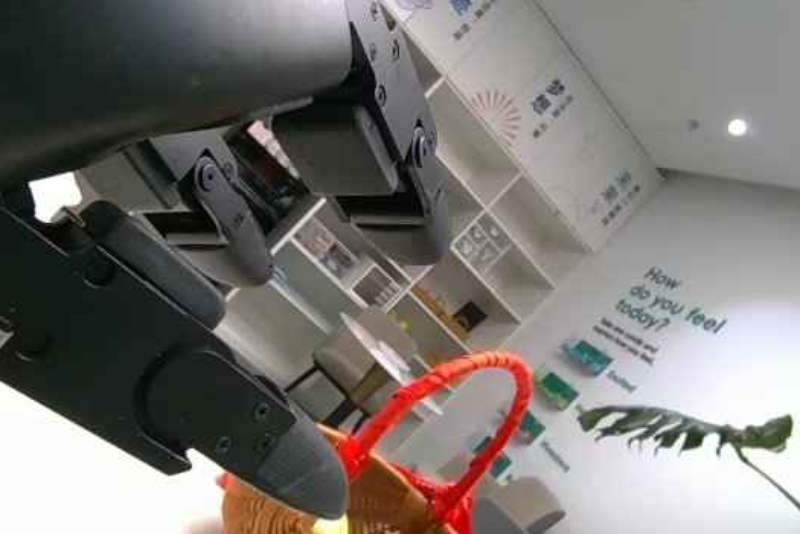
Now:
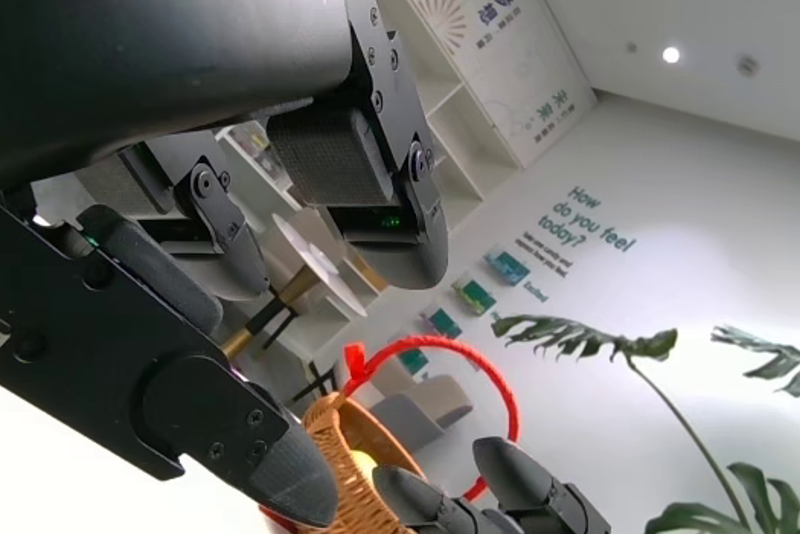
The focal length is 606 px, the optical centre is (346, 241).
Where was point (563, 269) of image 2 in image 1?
[648, 355]
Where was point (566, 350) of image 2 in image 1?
[664, 443]
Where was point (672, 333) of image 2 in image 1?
[787, 420]
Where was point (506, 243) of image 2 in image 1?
[584, 331]
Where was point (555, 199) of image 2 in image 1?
[631, 281]
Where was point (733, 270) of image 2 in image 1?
out of view
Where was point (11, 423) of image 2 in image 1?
[100, 513]
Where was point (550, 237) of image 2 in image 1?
[631, 322]
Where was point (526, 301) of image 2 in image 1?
[612, 391]
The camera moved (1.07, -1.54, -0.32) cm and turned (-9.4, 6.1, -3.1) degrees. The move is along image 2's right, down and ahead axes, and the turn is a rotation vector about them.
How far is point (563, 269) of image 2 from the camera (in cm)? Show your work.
In image 1: (648, 355)
Lens distortion: small
Without the rotation = (648, 355) rotated by (9.4, -6.1, 3.1) degrees = (563, 265)
Parallax in y = 265 - 269 = -4 px, too small to triangulate
Estimated depth: about 344.2 cm
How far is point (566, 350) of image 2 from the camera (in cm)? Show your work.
In image 1: (664, 443)
Lens distortion: small
Without the rotation = (664, 443) rotated by (9.4, -6.1, 3.1) degrees = (567, 344)
Parallax in y = 344 - 350 = -6 px, too small to triangulate
Estimated depth: about 201.0 cm
